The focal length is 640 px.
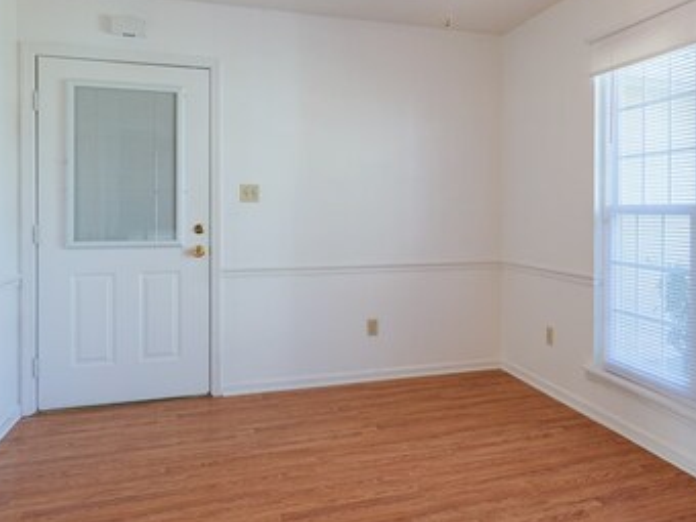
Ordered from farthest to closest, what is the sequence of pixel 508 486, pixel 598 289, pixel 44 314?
pixel 44 314 → pixel 598 289 → pixel 508 486

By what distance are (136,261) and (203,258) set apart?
0.38 metres

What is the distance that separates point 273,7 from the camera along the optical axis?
418 centimetres

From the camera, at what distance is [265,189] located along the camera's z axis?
4.34 meters

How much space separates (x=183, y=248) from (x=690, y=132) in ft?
10.0

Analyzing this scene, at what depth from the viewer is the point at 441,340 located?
4662 mm

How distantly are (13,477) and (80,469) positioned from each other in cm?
27

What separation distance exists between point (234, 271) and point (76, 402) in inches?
45.7

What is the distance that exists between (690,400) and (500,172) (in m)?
2.32

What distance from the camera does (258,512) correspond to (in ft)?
9.13

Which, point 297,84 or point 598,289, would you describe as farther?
point 297,84

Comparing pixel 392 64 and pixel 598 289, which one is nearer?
pixel 598 289

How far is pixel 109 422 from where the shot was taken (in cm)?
396

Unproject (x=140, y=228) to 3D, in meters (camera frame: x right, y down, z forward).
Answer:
(-1.24, -0.22, 4.21)

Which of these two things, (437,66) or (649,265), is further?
(437,66)

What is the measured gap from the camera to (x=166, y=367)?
14.1 ft

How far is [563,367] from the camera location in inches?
153

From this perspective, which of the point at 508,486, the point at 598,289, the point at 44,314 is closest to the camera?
the point at 508,486

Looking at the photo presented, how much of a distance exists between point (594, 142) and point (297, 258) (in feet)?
6.87

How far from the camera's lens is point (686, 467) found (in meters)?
2.82

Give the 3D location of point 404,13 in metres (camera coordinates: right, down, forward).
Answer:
(0.38, -1.64, 4.13)

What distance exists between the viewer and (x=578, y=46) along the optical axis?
11.6ft

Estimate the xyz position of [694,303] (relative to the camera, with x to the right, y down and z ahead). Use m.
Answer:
(1.58, 0.20, 2.73)
